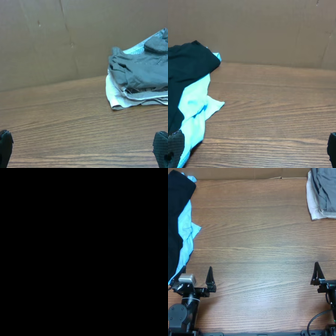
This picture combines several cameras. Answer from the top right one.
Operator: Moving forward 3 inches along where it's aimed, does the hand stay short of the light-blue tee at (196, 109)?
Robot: yes
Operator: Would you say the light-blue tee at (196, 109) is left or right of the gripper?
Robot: left
